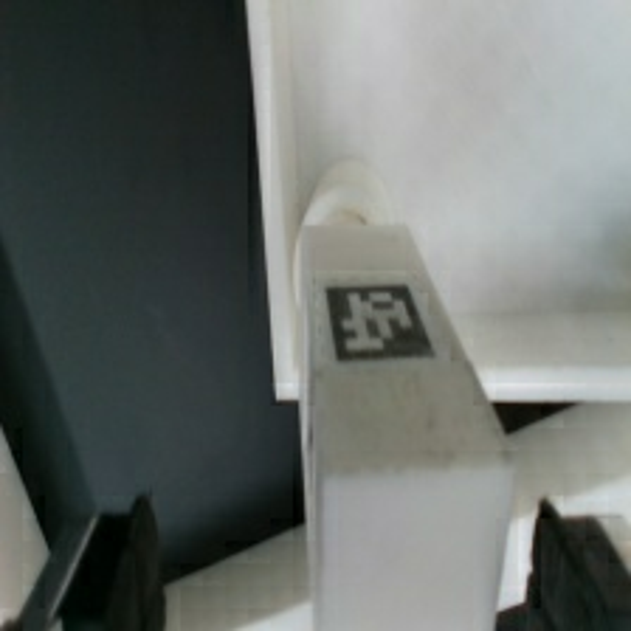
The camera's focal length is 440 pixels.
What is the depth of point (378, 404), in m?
0.084
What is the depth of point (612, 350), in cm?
16.3
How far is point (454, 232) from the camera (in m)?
0.165
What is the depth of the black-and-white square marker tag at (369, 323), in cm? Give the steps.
True size ≈ 2.0 cm
Endpoints: (332, 325), (419, 321)
Size in the image = √((419 − 332)² + (325 − 321)²) = 87 px
Distance from the camera = focal length × true size / size in the image = 440 × 2.0 / 87 = 10.1 cm
